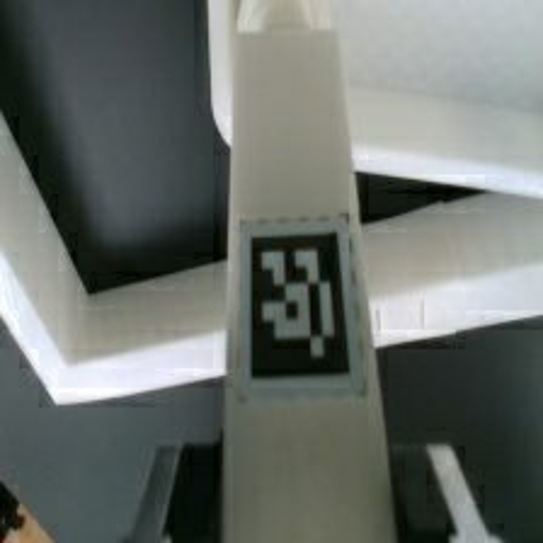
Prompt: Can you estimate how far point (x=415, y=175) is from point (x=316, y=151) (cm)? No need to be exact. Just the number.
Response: 8

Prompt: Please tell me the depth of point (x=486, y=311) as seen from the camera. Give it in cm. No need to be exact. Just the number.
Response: 18

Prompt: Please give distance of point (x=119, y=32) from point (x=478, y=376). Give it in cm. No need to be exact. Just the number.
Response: 24

